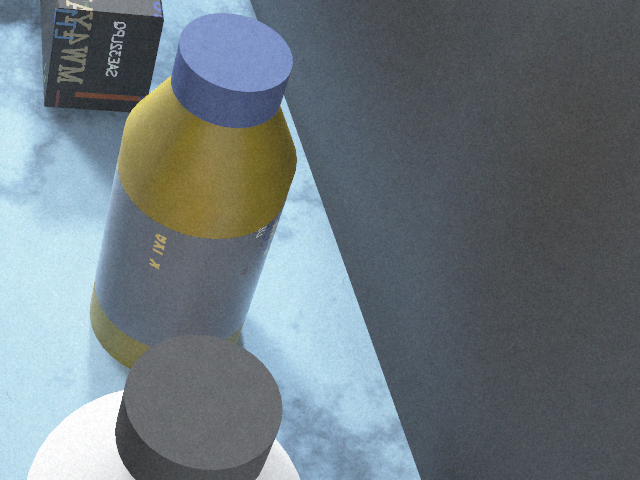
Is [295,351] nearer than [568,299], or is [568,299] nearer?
[568,299]

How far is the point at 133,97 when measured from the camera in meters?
0.47

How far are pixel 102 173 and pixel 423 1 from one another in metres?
0.14

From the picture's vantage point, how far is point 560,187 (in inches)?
12.57

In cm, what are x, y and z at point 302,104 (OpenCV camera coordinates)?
(-0.7, -5.0, 48.5)

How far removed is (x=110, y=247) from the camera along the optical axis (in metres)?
0.38

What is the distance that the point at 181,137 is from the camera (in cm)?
34.1

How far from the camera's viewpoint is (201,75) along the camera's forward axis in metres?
0.33

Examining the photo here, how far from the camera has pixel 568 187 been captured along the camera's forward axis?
12.44 inches

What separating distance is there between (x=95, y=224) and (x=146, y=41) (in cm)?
6.7

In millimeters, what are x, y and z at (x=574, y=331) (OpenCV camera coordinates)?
(62, 22, 317)

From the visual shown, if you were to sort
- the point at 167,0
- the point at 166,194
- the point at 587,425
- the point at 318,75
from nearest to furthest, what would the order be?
1. the point at 587,425
2. the point at 166,194
3. the point at 318,75
4. the point at 167,0

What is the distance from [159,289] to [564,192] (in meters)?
0.12

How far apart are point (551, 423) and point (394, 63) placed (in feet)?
0.43

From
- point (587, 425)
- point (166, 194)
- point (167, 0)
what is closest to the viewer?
point (587, 425)

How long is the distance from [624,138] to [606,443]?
0.07m

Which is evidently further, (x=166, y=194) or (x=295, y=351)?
(x=295, y=351)

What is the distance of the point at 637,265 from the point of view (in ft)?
0.95

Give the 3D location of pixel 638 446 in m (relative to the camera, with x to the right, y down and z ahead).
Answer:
(0.072, 0.047, 0.294)

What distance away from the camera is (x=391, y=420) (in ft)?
1.36

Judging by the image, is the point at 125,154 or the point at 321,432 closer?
the point at 125,154

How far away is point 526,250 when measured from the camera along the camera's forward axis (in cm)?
33.6

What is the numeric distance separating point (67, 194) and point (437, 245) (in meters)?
0.14
